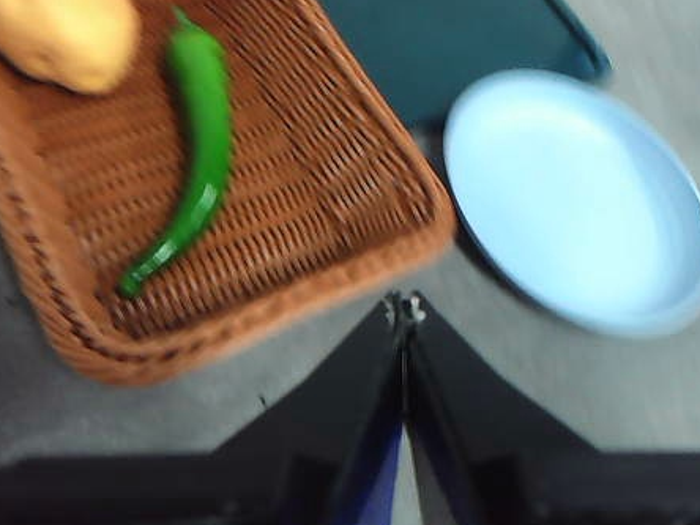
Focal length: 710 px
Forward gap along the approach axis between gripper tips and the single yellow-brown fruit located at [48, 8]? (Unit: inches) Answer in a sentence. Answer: Along the gripper's pointing direction, the single yellow-brown fruit located at [48, 8] lies ahead of the fingertips by 9.4 inches.
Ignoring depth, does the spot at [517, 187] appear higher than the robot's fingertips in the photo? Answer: Yes.
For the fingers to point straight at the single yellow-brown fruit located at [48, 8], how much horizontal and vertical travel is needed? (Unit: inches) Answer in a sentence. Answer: Lining the jaws up with the single yellow-brown fruit located at [48, 8] requires a translation of 6.8 inches to the left and 0.9 inches up.
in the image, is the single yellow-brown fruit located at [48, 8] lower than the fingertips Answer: No.
